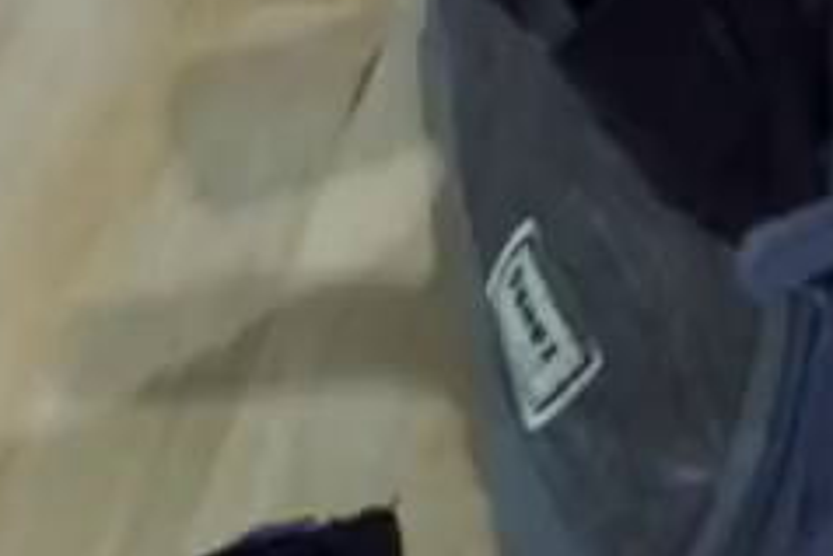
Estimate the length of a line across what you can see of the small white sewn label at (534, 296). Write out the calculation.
Real size ~ 3.4 cm
Edges: (516, 232), (566, 406)
Size in pixels = sqrt((566 - 516)**2 + (406 - 232)**2) = 181 px
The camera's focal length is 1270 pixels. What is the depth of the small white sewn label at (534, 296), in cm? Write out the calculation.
Distance from the camera = focal length * real size / size in pixels = 1270 * 3.4 / 181 = 23.9 cm
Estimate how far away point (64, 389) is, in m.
0.314
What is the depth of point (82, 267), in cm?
33.6
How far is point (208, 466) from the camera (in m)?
0.295
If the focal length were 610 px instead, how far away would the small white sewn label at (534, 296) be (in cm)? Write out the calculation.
Distance from the camera = focal length * real size / size in pixels = 610 * 3.4 / 181 = 11.5 cm
